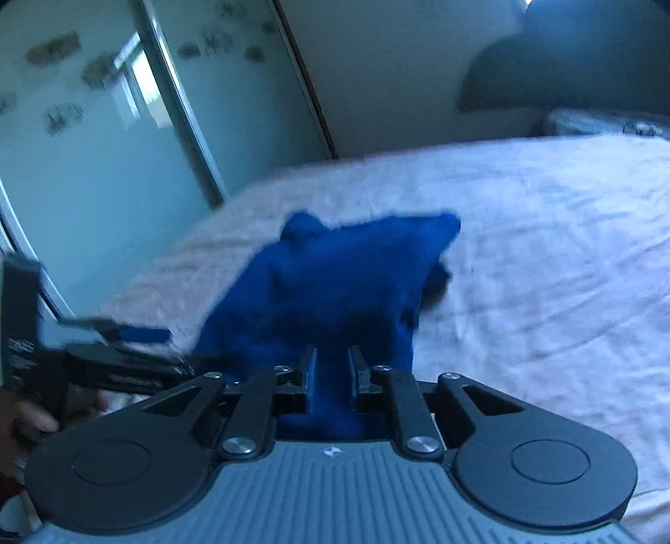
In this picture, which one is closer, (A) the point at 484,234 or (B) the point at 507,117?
(A) the point at 484,234

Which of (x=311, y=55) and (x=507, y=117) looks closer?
(x=507, y=117)

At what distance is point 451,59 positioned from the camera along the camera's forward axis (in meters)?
1.080

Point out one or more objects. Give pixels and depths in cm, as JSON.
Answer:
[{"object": "pink bedsheet", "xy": [545, 251], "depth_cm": 24.6}, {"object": "blue garment", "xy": [331, 276], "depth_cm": 24.6}]

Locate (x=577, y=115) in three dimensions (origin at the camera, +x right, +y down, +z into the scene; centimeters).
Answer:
(85.7, -56.5, 71.9)

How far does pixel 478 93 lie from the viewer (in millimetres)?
1116

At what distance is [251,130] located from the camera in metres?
1.210

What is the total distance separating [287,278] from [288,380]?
0.182 metres

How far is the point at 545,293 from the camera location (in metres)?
0.206

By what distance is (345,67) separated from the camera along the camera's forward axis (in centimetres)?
134.3

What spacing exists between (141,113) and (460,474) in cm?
118.5

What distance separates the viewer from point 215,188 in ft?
3.578

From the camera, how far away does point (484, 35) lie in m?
0.927

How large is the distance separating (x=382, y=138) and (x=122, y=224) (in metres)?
1.285

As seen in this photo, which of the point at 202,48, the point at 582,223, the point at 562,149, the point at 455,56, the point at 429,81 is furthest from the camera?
the point at 429,81

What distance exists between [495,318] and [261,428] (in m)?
0.202

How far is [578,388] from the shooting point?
0.439ft

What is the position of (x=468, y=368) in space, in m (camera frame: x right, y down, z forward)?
(0.089, 0.059, 0.184)
